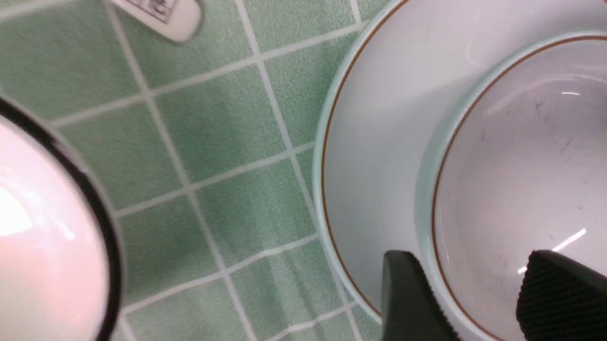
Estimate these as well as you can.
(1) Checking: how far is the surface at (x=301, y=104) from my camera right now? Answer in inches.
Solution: about 6.8 in
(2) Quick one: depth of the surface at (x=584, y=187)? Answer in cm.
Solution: about 20.8 cm
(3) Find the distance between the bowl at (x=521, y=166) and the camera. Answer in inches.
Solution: about 7.8 in
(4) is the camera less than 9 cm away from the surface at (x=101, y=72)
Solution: no
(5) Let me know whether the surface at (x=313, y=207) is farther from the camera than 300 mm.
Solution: no
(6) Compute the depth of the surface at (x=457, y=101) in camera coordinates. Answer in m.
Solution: about 0.185 m
